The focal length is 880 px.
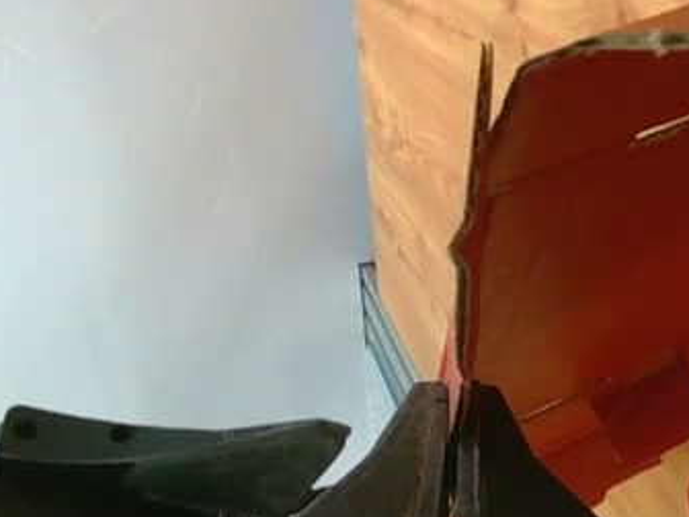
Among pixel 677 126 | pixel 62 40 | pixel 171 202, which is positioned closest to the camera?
pixel 677 126

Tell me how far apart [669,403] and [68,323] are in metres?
0.625

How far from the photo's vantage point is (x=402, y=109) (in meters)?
0.530

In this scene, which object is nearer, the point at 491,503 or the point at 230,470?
the point at 491,503

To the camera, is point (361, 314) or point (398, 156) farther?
point (361, 314)

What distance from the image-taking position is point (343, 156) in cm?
73.1

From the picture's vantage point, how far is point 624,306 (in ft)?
0.530

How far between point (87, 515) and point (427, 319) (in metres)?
0.275

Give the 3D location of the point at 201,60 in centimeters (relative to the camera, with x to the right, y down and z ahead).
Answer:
(-10.4, -14.7, 68.6)

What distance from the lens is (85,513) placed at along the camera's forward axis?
321 mm

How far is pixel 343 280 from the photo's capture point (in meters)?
0.776

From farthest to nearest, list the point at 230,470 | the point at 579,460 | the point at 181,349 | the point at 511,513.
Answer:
the point at 181,349 > the point at 230,470 > the point at 579,460 > the point at 511,513

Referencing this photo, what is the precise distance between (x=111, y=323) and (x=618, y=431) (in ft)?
2.003

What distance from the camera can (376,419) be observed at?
0.825 metres

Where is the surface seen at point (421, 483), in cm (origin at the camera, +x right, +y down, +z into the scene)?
(0.9, 2.6, 9.9)

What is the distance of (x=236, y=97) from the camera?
0.700m

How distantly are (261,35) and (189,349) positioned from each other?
0.273m

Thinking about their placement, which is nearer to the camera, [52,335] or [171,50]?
[171,50]

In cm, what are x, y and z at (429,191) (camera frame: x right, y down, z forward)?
(4.8, -3.7, 49.1)

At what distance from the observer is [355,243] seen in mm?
763

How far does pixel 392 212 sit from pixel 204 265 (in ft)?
0.682

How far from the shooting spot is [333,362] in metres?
0.807
